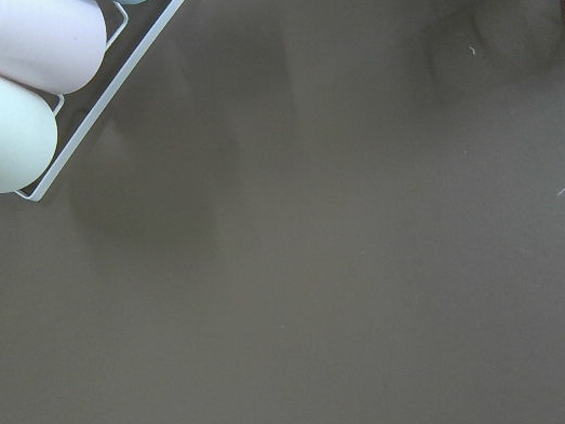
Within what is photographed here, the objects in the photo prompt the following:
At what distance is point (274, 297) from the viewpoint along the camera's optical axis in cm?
40.0

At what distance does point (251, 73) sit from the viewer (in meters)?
0.425

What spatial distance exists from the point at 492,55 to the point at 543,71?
1.75 inches

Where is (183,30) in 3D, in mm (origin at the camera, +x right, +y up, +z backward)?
(-85, 156, -430)

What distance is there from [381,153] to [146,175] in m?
0.195

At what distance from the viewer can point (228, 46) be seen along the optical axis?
42.8 cm

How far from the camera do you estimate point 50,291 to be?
1.319ft

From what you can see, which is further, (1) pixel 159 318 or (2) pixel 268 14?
(2) pixel 268 14

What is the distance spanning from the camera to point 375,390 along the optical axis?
390 mm

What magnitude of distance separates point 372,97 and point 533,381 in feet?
0.844

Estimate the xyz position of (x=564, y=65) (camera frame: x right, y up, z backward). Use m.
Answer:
(0.234, 0.122, -0.424)

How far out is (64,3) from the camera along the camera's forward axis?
30.4 cm

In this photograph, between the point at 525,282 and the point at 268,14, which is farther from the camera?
the point at 268,14

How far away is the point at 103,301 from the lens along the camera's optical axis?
0.401m

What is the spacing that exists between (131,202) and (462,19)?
0.318m

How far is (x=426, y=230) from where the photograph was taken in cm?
40.7

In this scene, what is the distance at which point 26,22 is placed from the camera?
280mm

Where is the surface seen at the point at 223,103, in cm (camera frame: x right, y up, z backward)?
(-5.0, 9.2, -42.2)

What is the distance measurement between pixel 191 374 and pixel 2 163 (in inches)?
8.20

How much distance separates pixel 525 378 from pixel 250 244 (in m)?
0.237
